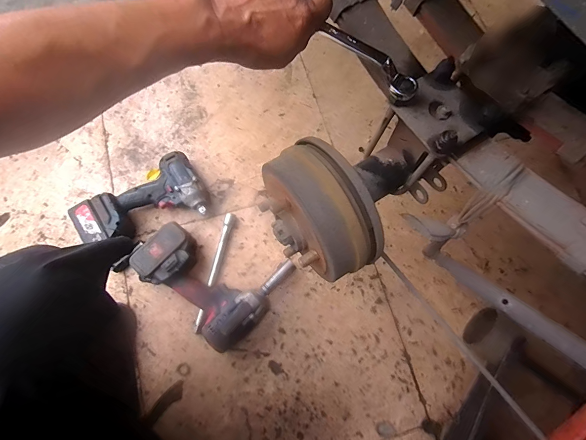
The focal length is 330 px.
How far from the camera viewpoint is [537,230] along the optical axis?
28.9 centimetres

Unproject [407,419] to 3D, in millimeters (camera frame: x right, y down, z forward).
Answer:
(208, 364, 594)

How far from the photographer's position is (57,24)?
8.16 inches

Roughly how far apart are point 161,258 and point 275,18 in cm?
45.8

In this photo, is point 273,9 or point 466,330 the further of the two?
point 466,330

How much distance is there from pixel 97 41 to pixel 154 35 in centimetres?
3.9

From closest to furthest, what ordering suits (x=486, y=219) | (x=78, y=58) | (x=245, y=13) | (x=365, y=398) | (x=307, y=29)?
1. (x=78, y=58)
2. (x=245, y=13)
3. (x=307, y=29)
4. (x=365, y=398)
5. (x=486, y=219)

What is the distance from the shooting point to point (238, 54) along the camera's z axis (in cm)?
29.0

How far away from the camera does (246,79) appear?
2.631 ft

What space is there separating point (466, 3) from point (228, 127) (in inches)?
28.74

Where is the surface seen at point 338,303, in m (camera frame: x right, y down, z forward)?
(0.091, 0.168, 0.653)

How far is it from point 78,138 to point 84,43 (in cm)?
63.8

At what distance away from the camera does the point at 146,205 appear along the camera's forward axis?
689mm

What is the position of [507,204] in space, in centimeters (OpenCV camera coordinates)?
(20.1, -1.5, 30.5)

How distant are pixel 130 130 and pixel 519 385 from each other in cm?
96.7

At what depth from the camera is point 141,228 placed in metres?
0.69

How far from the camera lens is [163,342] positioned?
622 mm

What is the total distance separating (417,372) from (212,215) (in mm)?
514

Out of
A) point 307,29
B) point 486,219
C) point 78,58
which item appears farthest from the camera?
point 486,219

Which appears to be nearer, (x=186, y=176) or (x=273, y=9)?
(x=273, y=9)

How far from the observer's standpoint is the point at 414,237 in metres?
0.70

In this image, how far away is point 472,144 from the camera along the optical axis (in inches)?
12.94
